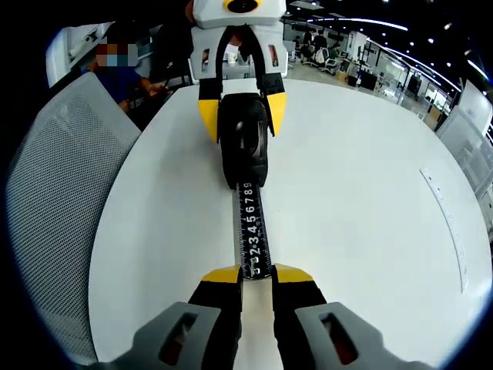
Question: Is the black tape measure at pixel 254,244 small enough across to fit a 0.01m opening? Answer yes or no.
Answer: no

